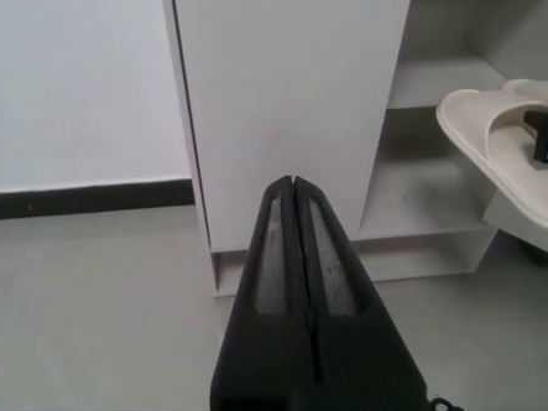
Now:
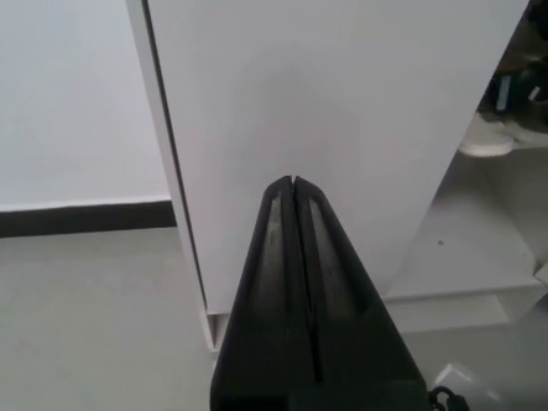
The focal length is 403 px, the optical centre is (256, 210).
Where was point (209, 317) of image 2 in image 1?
[213, 256]
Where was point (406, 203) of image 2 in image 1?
[360, 138]
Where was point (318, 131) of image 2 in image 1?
[290, 75]
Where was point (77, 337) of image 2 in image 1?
[102, 291]
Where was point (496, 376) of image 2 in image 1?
[459, 311]
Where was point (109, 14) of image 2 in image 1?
[135, 20]
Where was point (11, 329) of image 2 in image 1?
[46, 287]
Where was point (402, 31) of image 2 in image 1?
[337, 1]
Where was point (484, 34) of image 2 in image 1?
[390, 2]
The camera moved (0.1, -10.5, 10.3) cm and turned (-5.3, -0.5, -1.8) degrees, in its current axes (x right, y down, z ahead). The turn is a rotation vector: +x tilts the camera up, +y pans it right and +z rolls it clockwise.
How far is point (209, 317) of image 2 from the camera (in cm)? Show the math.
Same point in image 1: (213, 256)
Lens distortion: small
Without the rotation = (213, 256) rotated by (5.3, 0.5, 1.8) degrees = (216, 217)
Parallax in y = 217 - 317 = -100 px
Pixels from centre = 217 - 210 = 7 px
Depth = (focal length * move down - pixels from centre * move ahead) / parallax = (403 * (-10.5) - 7 * 10.3) / (-100) = (-4231.5 - 72.1) / (-100) = -4303.6 / (-100) = 43.0 cm
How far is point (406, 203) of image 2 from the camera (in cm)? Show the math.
Same point in image 1: (360, 138)
Lens distortion: small
Without the rotation = (360, 138) rotated by (5.3, 0.5, 1.8) degrees = (369, 102)
Parallax in y = 102 - 203 = -101 px
Pixels from centre = 102 - 210 = -108 px
Depth = (focal length * move down - pixels from centre * move ahead) / parallax = (403 * (-10.5) - (-108) * 10.3) / (-101) = (-4231.5 - (-1112.4)) / (-101) = -3119.1 / (-101) = 30.9 cm
